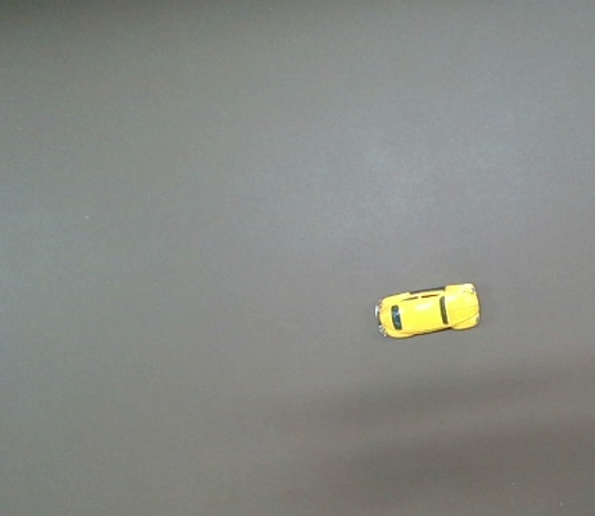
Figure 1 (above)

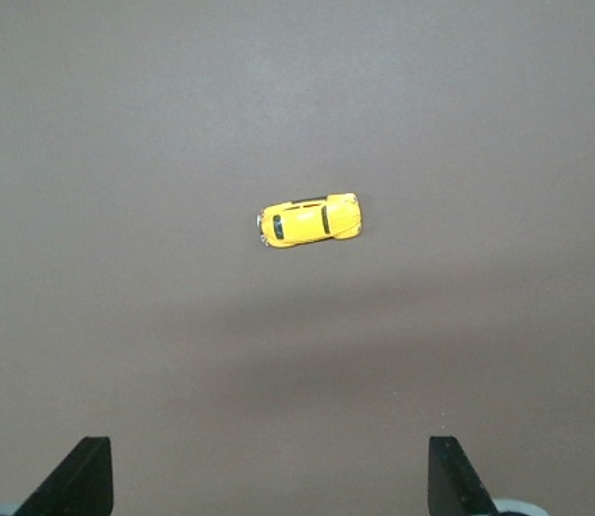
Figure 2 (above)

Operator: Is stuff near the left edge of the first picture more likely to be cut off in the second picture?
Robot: Yes
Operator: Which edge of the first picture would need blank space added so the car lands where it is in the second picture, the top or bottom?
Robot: Bottom
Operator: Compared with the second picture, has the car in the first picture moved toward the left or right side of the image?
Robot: Right
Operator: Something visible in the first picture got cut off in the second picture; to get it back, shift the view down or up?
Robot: Up
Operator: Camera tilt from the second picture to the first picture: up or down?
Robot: Up
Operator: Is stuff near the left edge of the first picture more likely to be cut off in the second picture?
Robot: Yes
